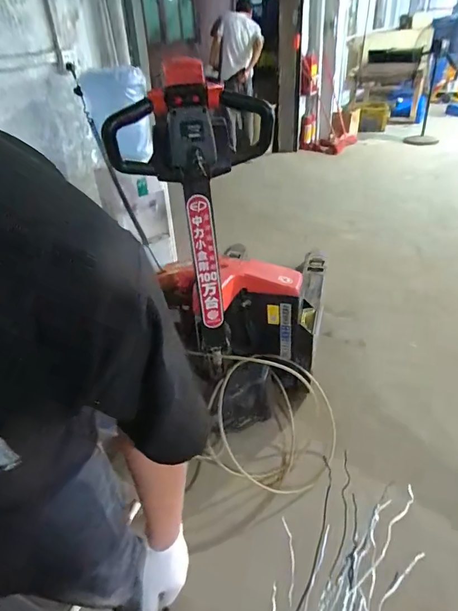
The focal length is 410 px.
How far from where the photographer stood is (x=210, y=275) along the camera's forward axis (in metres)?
1.152

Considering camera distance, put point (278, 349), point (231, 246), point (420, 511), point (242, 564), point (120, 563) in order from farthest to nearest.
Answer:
point (231, 246), point (278, 349), point (420, 511), point (242, 564), point (120, 563)

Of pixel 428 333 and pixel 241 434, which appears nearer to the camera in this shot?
pixel 241 434

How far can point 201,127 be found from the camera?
2.961ft

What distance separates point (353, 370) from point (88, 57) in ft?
6.020

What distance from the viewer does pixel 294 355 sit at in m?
1.526

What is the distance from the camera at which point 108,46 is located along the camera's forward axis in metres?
1.659

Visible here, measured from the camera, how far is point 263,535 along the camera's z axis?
1.244 m

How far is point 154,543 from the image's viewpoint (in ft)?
1.745

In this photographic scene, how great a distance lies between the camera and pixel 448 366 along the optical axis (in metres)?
1.984

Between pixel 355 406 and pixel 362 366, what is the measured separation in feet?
0.691

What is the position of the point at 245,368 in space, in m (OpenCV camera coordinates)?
(0.057, 0.215, 1.419)

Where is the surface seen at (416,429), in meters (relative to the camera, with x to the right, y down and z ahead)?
(0.881, 0.580, 1.940)

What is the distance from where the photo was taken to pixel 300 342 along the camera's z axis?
58.95 inches

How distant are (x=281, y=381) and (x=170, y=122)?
976 mm

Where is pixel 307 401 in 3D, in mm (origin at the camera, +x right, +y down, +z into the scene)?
(290, 356, 1531)

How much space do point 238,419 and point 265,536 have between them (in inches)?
14.60

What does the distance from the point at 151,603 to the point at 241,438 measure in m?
1.060

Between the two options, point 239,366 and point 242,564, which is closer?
point 242,564

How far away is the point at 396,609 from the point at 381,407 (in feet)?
3.222

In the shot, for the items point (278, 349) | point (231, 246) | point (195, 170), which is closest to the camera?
point (195, 170)

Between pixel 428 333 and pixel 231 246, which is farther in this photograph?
pixel 231 246

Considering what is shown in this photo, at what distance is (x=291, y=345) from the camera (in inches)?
59.50
